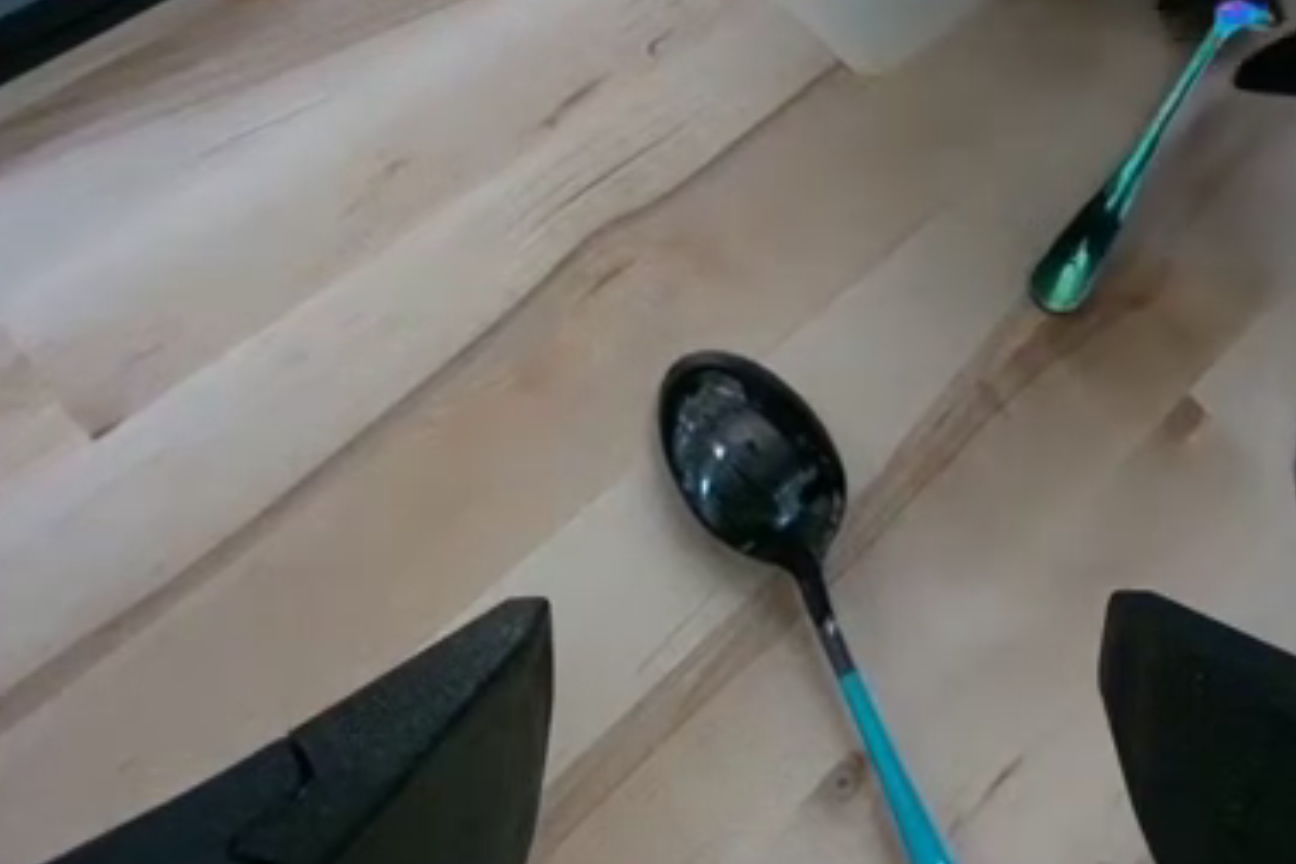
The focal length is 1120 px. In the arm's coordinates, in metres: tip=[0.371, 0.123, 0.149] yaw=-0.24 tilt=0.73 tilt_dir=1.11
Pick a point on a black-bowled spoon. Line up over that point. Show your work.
Black-bowled spoon: pixel (773, 488)
Where the gripper would land: (641, 771)
Offset right in the image: about 0.029 m
Offset up in the image: about 0.066 m
Image right, in the arm's axes = (cos(yaw), sin(yaw)) = (cos(-0.24), sin(-0.24)) = (0.971, -0.238)
Image up, in the arm's axes = (-sin(yaw), cos(yaw)) = (0.238, 0.971)
Move = offset right * image right + offset up * image up = 0.029 * (0.971, -0.238) + 0.066 * (0.238, 0.971) = (0.044, 0.057) m
New position = tip + move = (0.371, 0.123) + (0.044, 0.057) = (0.415, 0.180) m
Length of the move = sqrt(0.044^2 + 0.057^2) = 0.072 m
Already lined up (within 0.02 m)? 0.072 >= 0.02, so no
